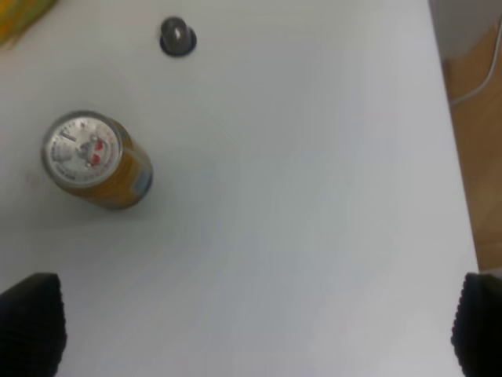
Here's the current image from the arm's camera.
<question>The gripper tips — how far from the small dark knob? Measure in mm. Leave out the unit.</question>
<answer>376</answer>
